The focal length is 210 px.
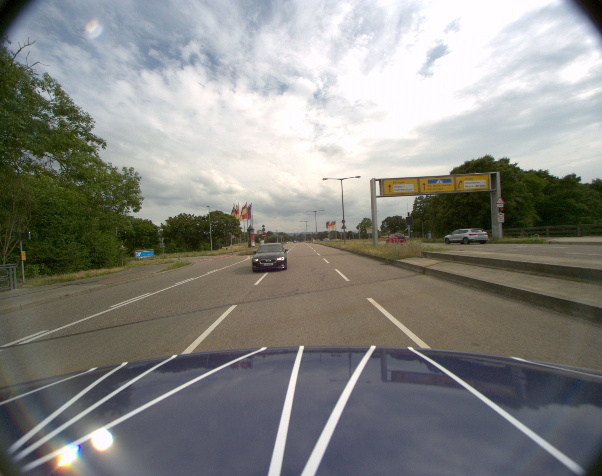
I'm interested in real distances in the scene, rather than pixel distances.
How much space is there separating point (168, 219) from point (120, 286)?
59783 mm

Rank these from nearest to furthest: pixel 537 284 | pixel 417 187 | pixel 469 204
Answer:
pixel 537 284
pixel 417 187
pixel 469 204

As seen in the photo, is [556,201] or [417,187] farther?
[556,201]

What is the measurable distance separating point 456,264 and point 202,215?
69.1 meters

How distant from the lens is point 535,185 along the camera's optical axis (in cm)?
3129

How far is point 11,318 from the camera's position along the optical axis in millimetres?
5935

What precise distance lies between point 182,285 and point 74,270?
9.05 meters

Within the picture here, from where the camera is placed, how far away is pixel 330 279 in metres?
9.15

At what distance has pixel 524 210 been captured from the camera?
32368mm

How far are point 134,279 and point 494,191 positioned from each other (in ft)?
103

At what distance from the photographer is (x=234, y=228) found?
68.4 metres

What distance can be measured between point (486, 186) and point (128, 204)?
3413 centimetres

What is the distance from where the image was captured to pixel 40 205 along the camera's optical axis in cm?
1220

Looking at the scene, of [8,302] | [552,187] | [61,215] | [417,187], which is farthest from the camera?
[552,187]

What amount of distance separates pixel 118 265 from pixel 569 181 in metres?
62.0

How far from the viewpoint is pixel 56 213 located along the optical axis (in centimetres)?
1240

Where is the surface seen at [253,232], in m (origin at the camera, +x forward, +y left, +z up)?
(47.15, 10.77, 1.70)

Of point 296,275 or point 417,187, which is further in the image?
point 417,187

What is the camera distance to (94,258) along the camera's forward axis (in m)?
14.4

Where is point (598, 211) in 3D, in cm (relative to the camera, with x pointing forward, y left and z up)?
(4048, -5681, 545)

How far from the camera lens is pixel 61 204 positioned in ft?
40.9

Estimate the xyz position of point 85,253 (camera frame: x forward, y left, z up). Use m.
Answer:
(13.23, 13.55, -0.81)

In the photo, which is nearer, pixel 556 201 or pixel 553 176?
pixel 556 201
